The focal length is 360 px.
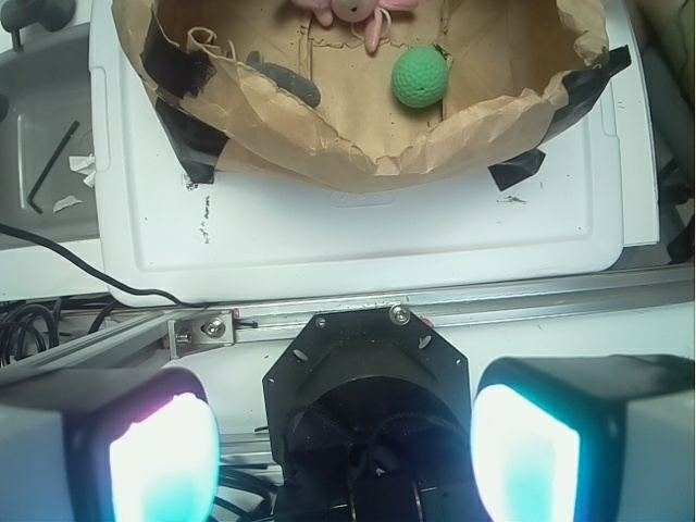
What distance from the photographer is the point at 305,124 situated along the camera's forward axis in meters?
0.159

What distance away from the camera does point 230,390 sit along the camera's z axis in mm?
273

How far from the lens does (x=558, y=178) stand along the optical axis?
28.2 centimetres

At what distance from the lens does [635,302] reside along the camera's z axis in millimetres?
281

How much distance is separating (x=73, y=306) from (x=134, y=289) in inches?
2.67

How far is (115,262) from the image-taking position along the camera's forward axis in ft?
0.894

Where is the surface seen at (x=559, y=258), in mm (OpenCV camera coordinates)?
(183, -6, 279)

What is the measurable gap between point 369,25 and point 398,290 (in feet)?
0.685

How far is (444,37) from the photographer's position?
275 millimetres

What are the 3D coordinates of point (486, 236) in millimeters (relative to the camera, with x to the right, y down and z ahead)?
(122, -23, 279)

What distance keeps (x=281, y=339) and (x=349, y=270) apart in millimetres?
75

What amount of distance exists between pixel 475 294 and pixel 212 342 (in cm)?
20.4

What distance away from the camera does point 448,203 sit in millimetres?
279

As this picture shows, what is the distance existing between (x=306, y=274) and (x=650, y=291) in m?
0.292

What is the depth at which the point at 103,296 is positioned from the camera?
0.285 meters

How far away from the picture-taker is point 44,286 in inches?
11.26

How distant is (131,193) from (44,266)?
0.104 metres

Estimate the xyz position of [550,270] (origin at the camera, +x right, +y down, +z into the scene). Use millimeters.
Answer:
(175, 4, 279)
